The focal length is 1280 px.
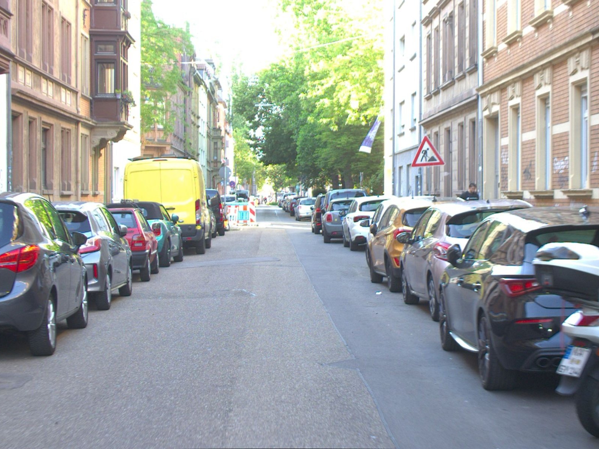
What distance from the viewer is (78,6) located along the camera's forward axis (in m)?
40.6

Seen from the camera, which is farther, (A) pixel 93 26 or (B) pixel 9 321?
(A) pixel 93 26

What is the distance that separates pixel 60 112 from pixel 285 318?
71.8 ft

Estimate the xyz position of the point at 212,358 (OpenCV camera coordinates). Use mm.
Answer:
(-844, 1291, 12453)

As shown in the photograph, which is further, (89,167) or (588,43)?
(89,167)

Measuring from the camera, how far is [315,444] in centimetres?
820

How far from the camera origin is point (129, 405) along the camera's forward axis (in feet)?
32.2

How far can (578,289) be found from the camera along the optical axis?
7717mm

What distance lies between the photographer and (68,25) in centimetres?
3850

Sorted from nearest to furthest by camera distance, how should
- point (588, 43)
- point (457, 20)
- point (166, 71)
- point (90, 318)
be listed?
point (90, 318), point (588, 43), point (457, 20), point (166, 71)

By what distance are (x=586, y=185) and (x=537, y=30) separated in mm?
5593

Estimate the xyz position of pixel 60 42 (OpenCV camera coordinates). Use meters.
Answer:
(-7.04, -5.32, 37.69)

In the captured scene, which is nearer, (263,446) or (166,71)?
(263,446)

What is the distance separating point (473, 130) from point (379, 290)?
17419 mm

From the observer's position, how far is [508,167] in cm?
3360

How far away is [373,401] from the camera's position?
997 cm

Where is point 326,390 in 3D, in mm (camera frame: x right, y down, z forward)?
(219, 1336, 10381)

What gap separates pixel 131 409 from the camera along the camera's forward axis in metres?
9.52

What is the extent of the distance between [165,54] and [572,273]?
62.0 m

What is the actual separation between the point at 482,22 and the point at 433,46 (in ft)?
36.8

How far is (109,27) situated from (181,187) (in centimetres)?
1502

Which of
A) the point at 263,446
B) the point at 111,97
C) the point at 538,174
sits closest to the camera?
the point at 263,446

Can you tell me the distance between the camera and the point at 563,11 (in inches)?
1004
